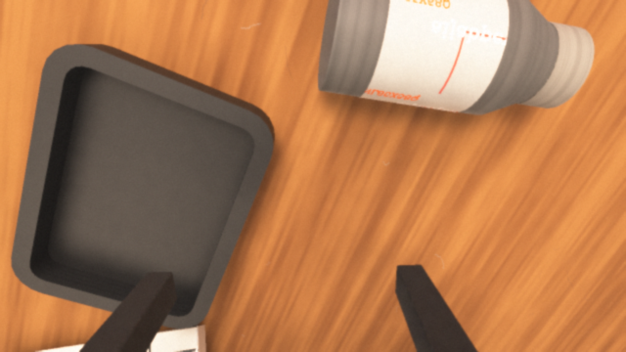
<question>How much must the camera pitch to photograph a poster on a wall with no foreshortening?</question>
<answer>69°</answer>
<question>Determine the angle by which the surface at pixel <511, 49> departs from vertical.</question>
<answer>85°</answer>
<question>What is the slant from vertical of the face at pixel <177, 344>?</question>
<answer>49°</answer>
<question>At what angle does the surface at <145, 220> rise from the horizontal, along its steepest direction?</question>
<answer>0°</answer>
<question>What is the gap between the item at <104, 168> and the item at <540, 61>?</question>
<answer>2.5 centimeters</answer>
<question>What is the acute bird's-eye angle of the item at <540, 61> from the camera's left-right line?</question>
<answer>9°</answer>
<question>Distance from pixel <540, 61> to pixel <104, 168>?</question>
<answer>17.6 centimeters</answer>
